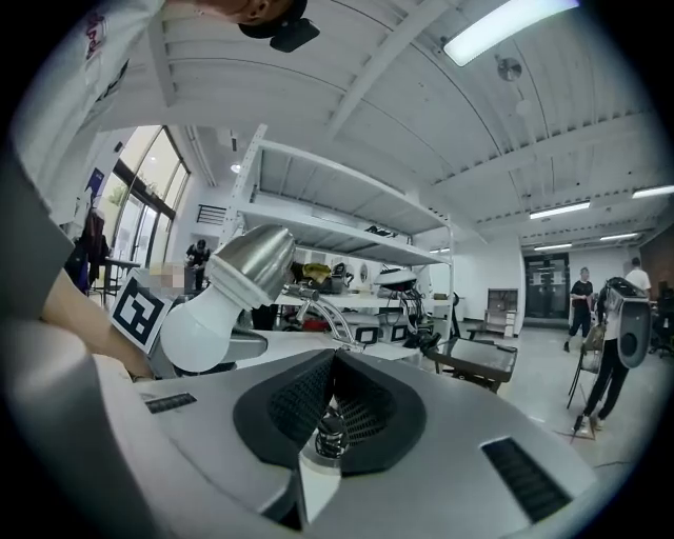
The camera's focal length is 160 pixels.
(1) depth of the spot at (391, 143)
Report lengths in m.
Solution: 1.604 m
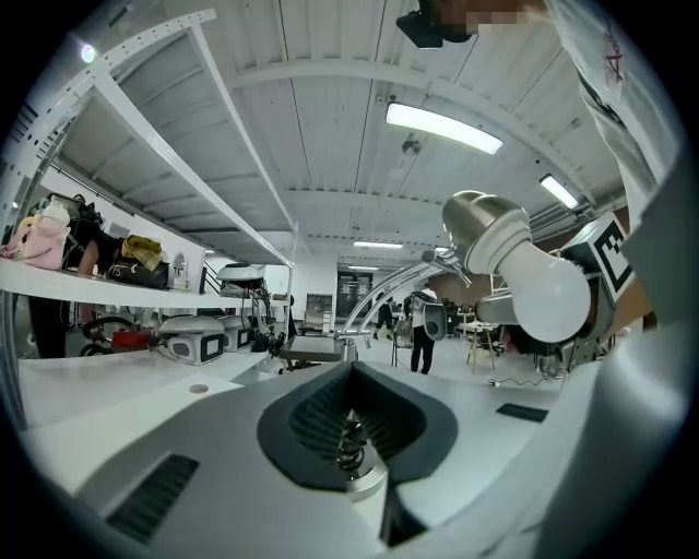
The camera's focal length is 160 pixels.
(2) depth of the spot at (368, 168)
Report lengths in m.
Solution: 2.041 m
